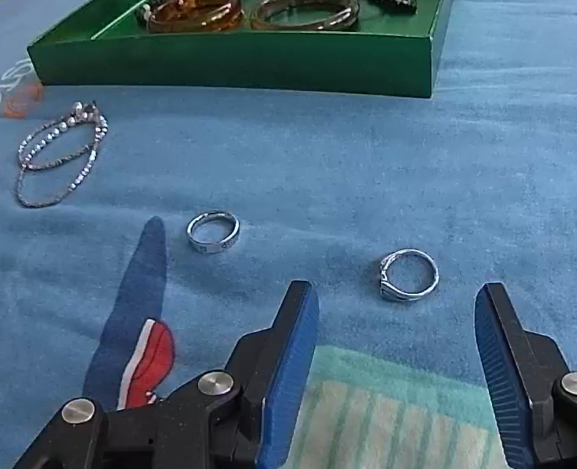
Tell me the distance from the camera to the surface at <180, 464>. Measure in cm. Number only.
6.2

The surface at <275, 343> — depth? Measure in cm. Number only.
9.2

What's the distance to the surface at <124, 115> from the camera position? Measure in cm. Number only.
26.7

